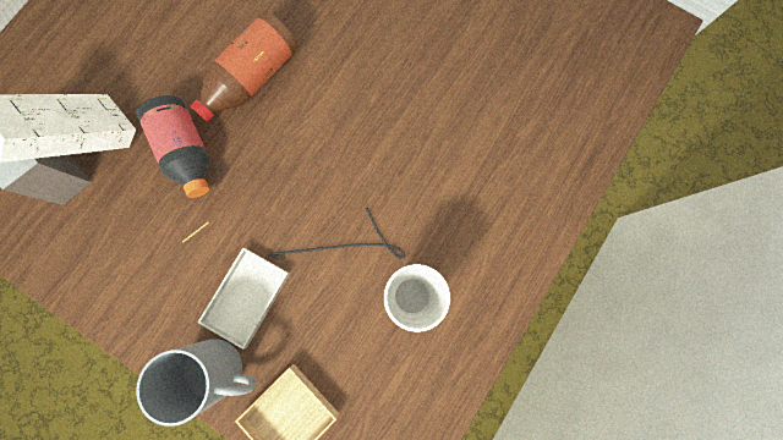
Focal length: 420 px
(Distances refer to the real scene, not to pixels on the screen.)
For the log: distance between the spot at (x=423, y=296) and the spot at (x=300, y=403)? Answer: approx. 22.1 cm
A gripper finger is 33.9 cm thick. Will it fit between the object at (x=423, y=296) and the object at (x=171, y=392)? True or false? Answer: false
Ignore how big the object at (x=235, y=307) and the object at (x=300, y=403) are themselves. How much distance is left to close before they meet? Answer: approx. 6.2 cm
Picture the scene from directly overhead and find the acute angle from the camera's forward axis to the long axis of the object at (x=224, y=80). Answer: approx. 39 degrees
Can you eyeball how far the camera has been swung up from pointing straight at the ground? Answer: approx. 9 degrees
